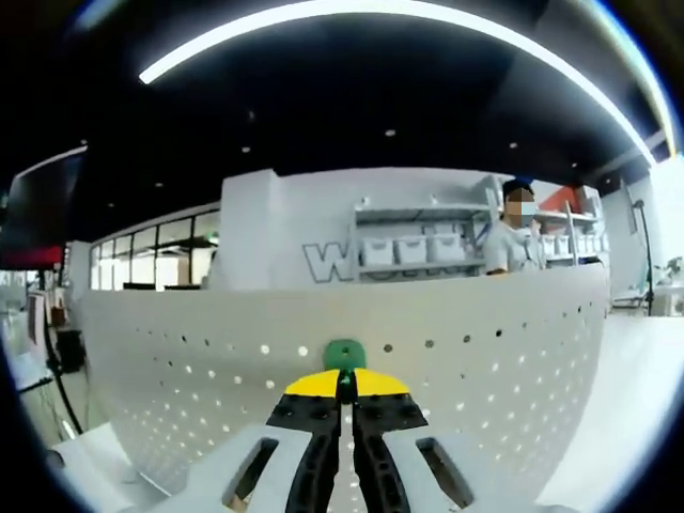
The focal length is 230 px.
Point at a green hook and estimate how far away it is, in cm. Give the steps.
Pixel: (344, 355)
Edges: (323, 354), (366, 354)
Apparent size = 366 − 323 = 43 px
Physical size ≈ 2.5 cm
Distance = focal length × physical size / apparent size = 230 × 2.5 / 43 = 13.4 cm
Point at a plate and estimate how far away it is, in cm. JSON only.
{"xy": [480, 375], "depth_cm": 12.1}
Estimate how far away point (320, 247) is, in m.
2.680
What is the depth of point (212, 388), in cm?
13.3
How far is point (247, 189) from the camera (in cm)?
258.0
